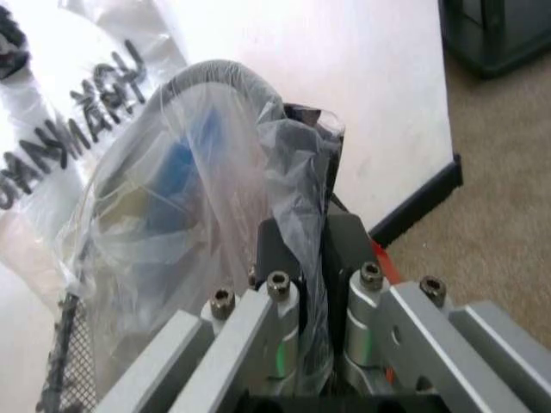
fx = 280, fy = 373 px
As for the spot at (272,148) and the spot at (384,340), the farther away is the spot at (272,148).
Measured in 3D, the distance from the spot at (474,224) to the spot at (272,148) is 54.9 centimeters.
The spot at (29,58) has a depth from the camera of 29.0 centimeters.
The spot at (287,244) sits 9.9 centimeters from the camera.
Between the spot at (285,240) and the spot at (474,224), the one that lies farther from the camera is the spot at (474,224).
The vector from the spot at (29,58) to the spot at (528,168) has a length of 77.2 centimeters.
A string stretched from the spot at (285,240) to the spot at (384,340) would measure 3.9 centimeters.
In camera coordinates, the spot at (528,168) has a depth of 51.7 centimeters.
